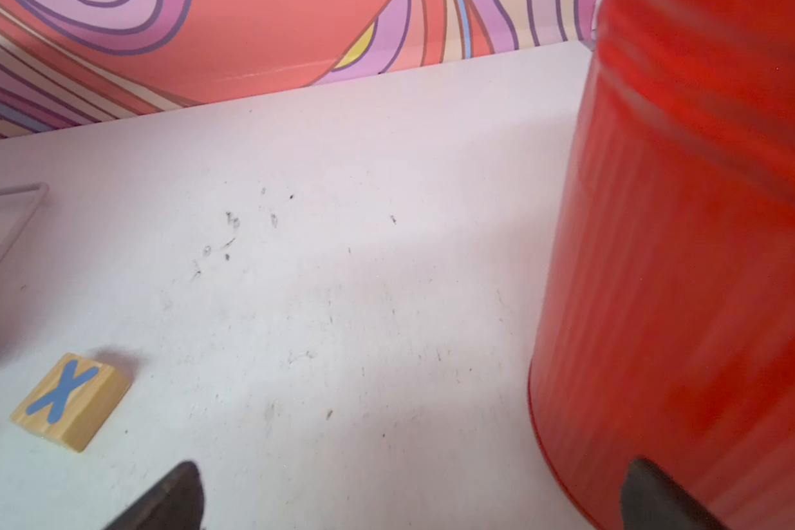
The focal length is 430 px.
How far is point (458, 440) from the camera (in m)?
0.172
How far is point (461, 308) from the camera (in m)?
0.215
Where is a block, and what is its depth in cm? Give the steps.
Location: (66, 407)
Edge pixels: (43, 378), (102, 423)
Size in pixels = sqrt((102 - 43)^2 + (423 - 378)^2) = 74 px
Actual size: about 3.2 cm
Distance from the camera = focal length * actual size / size in pixels = 430 * 3.2 / 74 = 18.6 cm
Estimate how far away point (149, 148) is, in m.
0.336
